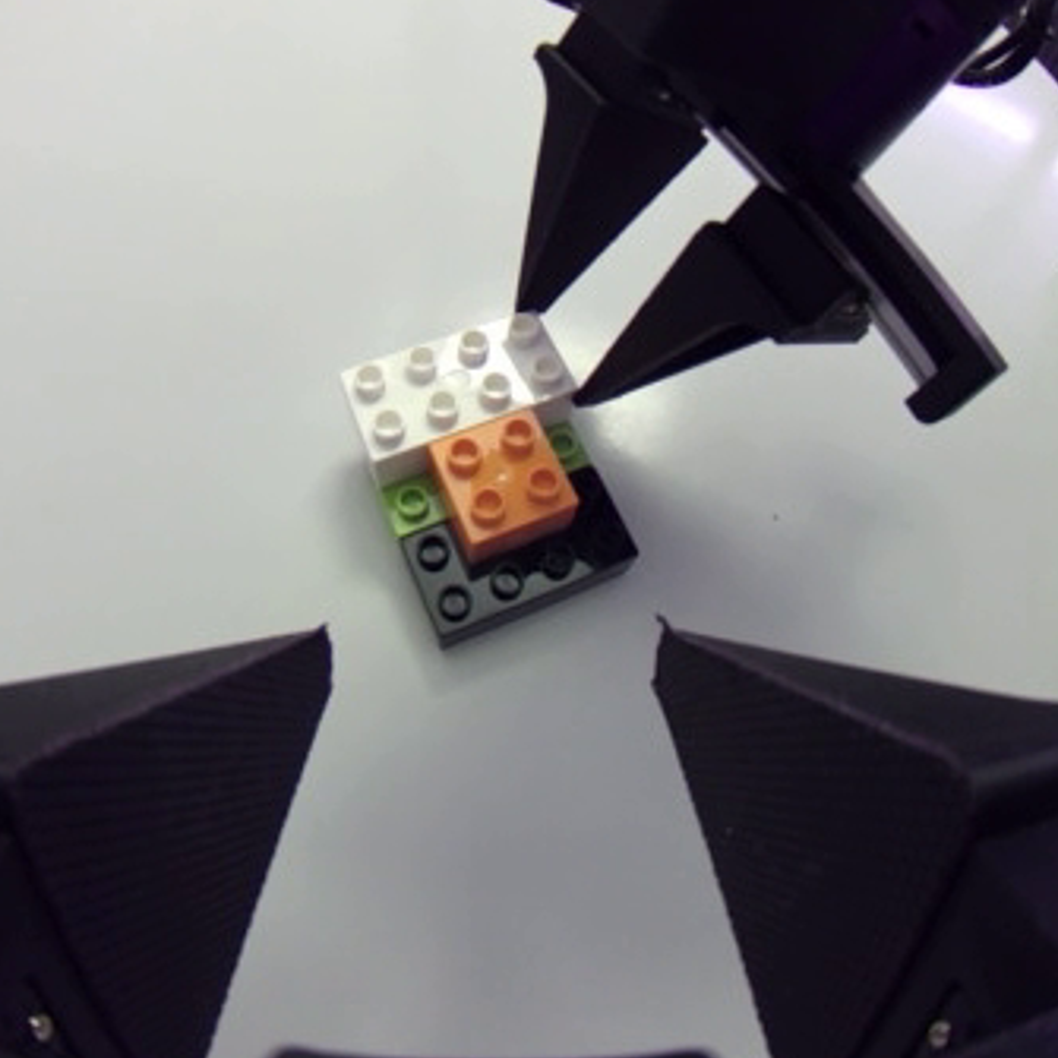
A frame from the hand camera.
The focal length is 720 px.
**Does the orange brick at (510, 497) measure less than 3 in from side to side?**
yes

